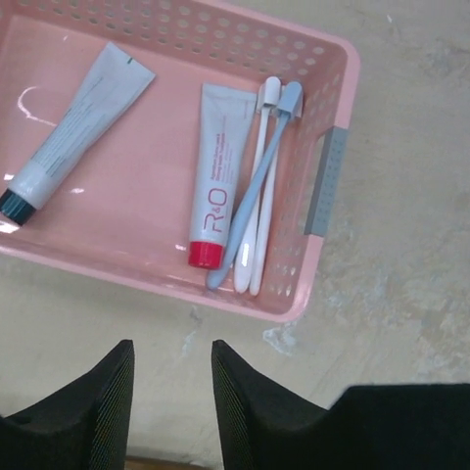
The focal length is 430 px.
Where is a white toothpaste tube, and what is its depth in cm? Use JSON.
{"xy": [118, 78], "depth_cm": 36.2}
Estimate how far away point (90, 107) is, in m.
0.345
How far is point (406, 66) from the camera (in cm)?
39.8
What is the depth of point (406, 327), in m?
0.382
